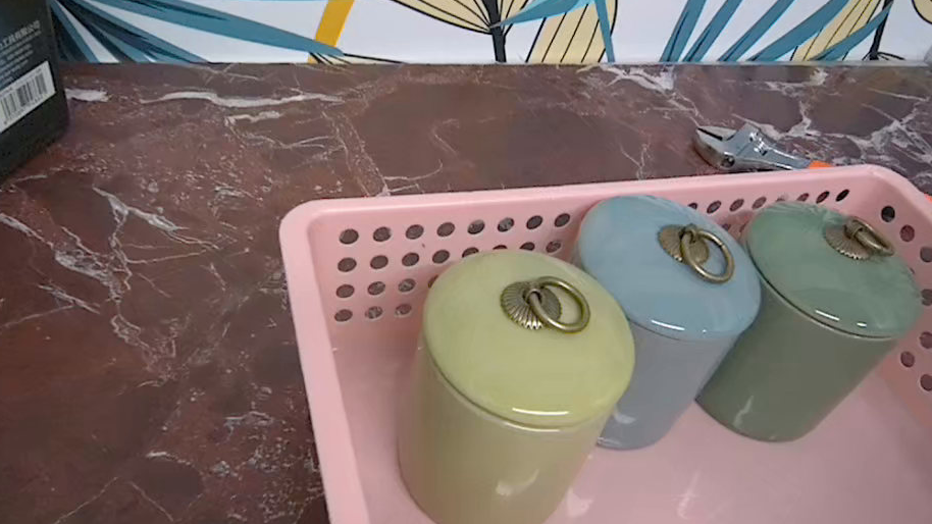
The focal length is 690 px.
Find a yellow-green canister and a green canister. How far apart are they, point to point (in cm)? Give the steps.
Yellow-green canister: at (520, 376), depth ≈ 23.0 cm
Green canister: at (840, 292), depth ≈ 29.3 cm
Offset across the image ≈ 14.6 cm
Depth offset = 29.3 - 23.0 = 6.3 cm
Total distance = sqrt(offset across the image^2 + depth offset^2) = sqrt(14.6^2 + 6.3^2) = 15.9 cm
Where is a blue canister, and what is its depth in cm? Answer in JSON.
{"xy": [657, 253], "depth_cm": 28.2}
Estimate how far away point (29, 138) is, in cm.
38.0
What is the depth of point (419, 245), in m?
0.310
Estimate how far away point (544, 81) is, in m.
0.552
